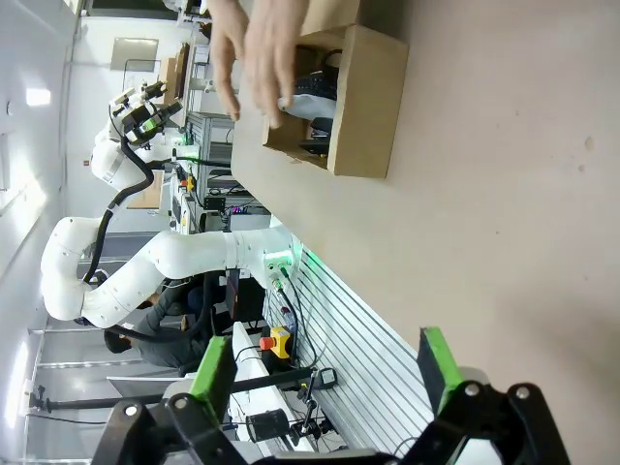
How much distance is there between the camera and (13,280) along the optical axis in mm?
2523

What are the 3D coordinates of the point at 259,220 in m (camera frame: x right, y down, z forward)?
(-0.385, -0.152, 2.611)

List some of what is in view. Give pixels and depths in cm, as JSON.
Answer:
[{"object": "brown cardboard box", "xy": [367, 103], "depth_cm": 39.0}, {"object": "pale grey-blue pouch", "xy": [314, 94], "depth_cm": 42.0}]

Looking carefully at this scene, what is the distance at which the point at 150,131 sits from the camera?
0.77 metres

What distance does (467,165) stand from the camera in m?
0.33

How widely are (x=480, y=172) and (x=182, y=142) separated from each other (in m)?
2.30

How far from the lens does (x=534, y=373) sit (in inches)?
10.42

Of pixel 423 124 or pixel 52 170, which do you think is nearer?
pixel 423 124

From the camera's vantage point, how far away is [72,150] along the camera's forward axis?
4.75 meters

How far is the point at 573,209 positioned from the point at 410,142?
0.710 ft

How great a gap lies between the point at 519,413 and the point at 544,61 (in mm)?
300

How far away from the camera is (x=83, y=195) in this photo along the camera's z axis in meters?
5.13

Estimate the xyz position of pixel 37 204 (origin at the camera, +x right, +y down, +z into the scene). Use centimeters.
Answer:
(-335.8, -44.0, 337.8)

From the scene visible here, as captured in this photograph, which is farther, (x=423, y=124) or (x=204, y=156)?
(x=204, y=156)

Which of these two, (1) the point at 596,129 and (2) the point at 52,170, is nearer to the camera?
(1) the point at 596,129

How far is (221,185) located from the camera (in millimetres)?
2377

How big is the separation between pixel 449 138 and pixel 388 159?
0.329 feet

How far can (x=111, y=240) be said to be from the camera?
17.046 ft
